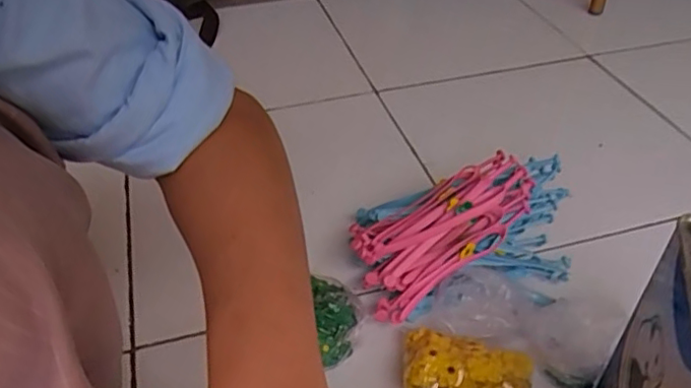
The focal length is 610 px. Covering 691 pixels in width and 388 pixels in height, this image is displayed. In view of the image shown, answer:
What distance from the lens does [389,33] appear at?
3.698 ft

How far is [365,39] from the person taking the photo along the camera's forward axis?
3.710ft

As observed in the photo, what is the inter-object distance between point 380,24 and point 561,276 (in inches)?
25.71

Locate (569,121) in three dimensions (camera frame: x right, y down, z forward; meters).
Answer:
(0.368, -0.119, 0.995)

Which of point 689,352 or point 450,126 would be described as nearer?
point 689,352

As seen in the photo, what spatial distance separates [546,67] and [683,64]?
0.983 ft

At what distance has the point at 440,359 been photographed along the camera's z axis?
55.2cm

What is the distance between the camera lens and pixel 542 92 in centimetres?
100.1

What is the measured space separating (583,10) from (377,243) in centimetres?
73.0

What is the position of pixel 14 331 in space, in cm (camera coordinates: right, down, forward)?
(-12.3, 5.1, 22.4)

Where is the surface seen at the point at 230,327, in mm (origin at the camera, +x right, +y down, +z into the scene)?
(-44, 51, 231)

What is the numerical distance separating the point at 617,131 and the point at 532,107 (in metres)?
0.136

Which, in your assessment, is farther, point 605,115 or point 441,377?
point 605,115

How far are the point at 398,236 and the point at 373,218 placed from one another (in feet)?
0.167

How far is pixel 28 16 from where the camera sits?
0.746ft

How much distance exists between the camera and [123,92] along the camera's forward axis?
0.271 metres

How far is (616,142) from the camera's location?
951 millimetres

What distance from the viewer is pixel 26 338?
0.757ft

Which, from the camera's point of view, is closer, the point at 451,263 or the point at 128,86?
the point at 128,86

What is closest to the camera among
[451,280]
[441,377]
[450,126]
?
[441,377]

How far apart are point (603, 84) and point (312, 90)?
46.7 cm

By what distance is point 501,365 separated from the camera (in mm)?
549

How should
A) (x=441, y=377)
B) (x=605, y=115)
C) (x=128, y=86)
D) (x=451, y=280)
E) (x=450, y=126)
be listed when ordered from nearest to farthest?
(x=128, y=86)
(x=441, y=377)
(x=451, y=280)
(x=605, y=115)
(x=450, y=126)
